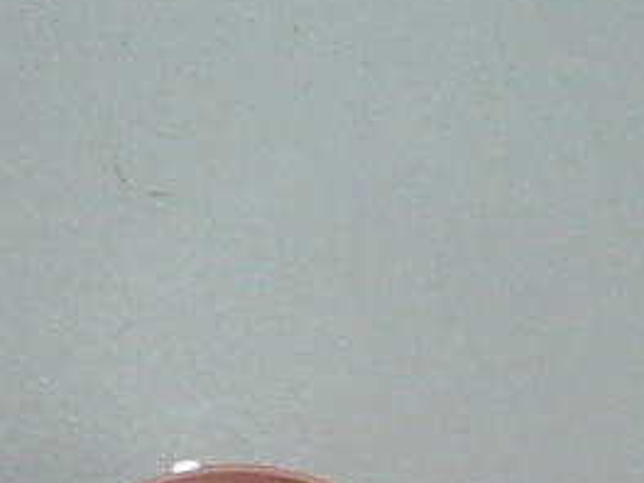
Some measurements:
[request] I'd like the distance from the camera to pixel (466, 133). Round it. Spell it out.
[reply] Twenty-three inches
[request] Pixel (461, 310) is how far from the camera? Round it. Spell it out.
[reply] Twenty inches
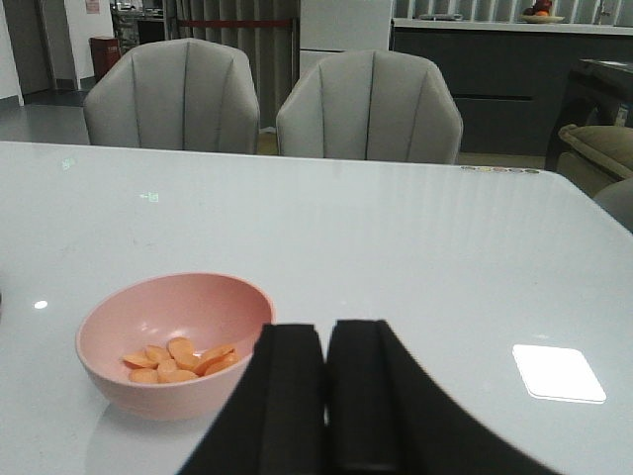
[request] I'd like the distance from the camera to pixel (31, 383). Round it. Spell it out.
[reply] Fourteen inches
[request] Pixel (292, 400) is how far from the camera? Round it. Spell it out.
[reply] Three inches
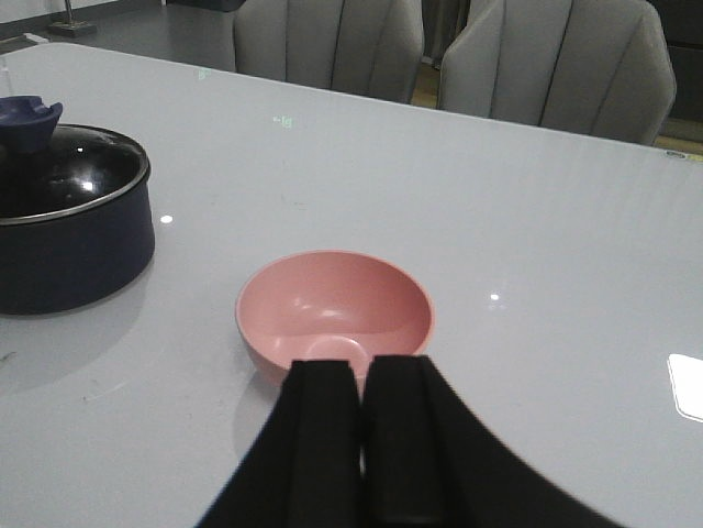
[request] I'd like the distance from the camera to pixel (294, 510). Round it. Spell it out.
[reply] Three inches
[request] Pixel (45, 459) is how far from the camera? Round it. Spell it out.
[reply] Thirteen inches
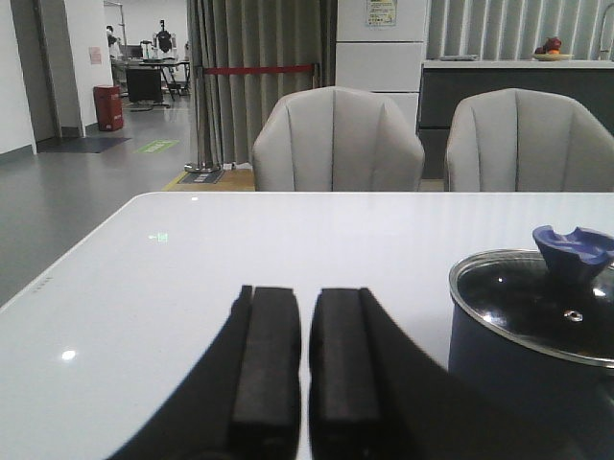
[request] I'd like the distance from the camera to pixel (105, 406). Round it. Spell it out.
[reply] Fifteen inches
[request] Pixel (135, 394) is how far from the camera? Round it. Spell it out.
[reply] Fifteen inches
